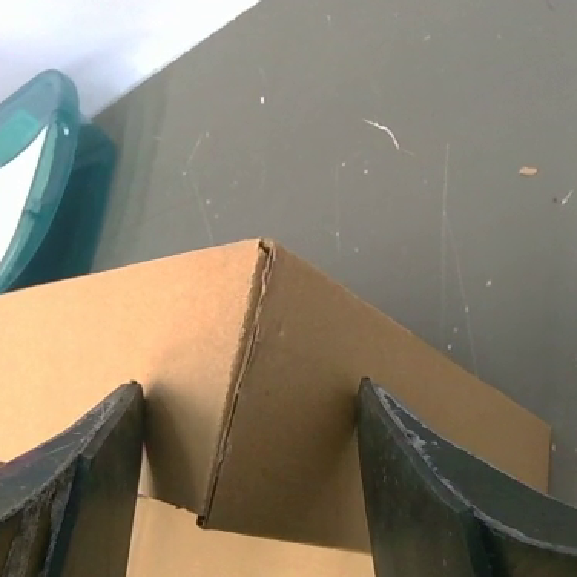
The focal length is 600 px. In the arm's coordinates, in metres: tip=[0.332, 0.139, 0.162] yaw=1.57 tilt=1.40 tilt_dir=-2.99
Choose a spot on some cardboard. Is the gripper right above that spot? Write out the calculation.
Cardboard: pixel (249, 352)
Going straight down, the gripper lands at: (256, 396)
Error right in the image ≈ 0.013 m
Error up in the image ≈ 0.003 m
Image right, in the arm's axes = (cos(yaw), sin(yaw)) = (cos(1.57), sin(1.57)) = (0.001, 1.000)
Image up, in the arm's axes = (-sin(yaw), cos(yaw)) = (-1.000, 0.001)
Move = error right * image right + error up * image up = 0.013 * (0.001, 1.000) + 0.003 * (-1.000, 0.001) = (-0.003, 0.013) m
Goal = tip + move = (0.332, 0.139) + (-0.003, 0.013) = (0.329, 0.152) m
Distance to move = sqrt((-0.003)^2 + 0.013^2) = 0.013 m
Lined up (within 0.02 m)? 0.013 < 0.02, so yes
